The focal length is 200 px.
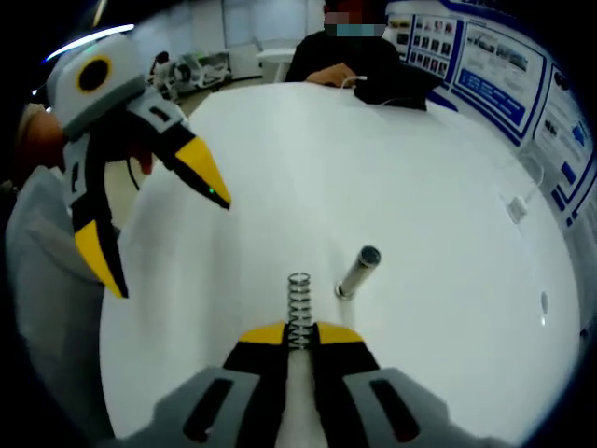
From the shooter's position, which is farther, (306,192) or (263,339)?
(306,192)

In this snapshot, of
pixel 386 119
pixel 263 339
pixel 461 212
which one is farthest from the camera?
pixel 386 119

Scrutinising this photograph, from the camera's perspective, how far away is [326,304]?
0.433 feet

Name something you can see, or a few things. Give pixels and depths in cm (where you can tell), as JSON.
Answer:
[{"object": "spring", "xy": [298, 303], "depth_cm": 12.8}, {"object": "pin", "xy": [357, 271], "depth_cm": 9.6}, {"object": "person", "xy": [359, 56]}]

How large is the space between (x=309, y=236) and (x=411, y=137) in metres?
0.281

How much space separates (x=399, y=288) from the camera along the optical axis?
13.8 cm

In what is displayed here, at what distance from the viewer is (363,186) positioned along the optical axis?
0.658 ft

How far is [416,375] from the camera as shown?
0.097 metres

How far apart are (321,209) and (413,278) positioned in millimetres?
104

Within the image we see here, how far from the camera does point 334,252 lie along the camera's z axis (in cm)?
15.6

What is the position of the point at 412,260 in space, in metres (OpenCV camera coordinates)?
(0.097, 0.027, 0.151)

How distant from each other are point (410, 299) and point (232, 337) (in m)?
0.138

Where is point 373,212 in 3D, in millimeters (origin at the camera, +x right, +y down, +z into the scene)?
(69, -17, 180)

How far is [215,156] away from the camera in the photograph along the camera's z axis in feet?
0.759

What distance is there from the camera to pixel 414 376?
0.317 feet

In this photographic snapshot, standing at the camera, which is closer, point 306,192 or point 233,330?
point 233,330

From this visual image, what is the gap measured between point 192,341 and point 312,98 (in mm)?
462

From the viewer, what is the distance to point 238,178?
204mm
